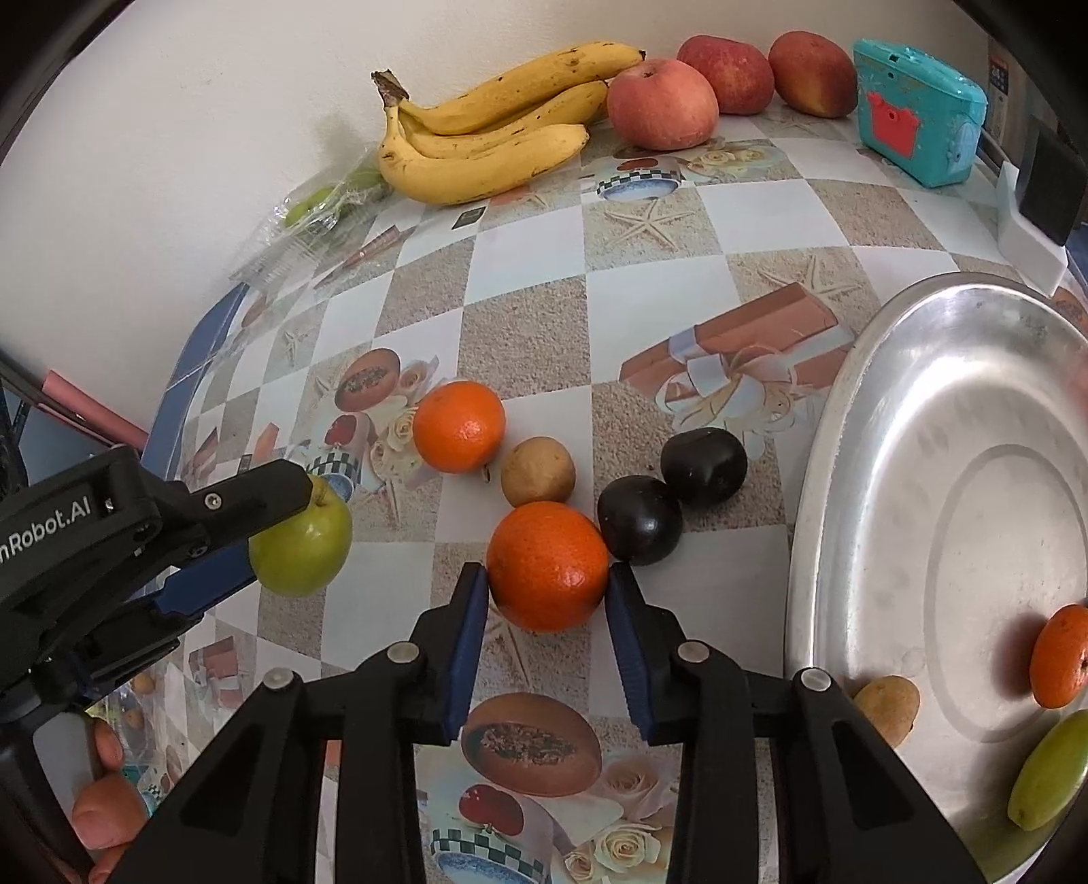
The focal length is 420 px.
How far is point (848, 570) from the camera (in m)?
0.097
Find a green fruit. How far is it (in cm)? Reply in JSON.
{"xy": [296, 557], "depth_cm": 11.8}
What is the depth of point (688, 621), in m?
0.119
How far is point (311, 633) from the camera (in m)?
0.173
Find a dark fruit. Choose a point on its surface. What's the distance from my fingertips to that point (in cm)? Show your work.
Where the fingertips would meet: at (545, 582), depth ≈ 12.9 cm
Dark fruit: at (640, 517), depth ≈ 11.4 cm
Forward = object depth - fingertip depth = 11.4 - 12.9 = -1.5 cm
Right of the fingertips ≈ 2.6 cm
Down from the fingertips ≈ -2.3 cm
Distance = √(forward² + right² + down²) = √((-1.5)² + 2.6² + (-2.3)²) = 3.8 cm
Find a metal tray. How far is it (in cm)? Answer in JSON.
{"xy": [889, 557], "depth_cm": 9.6}
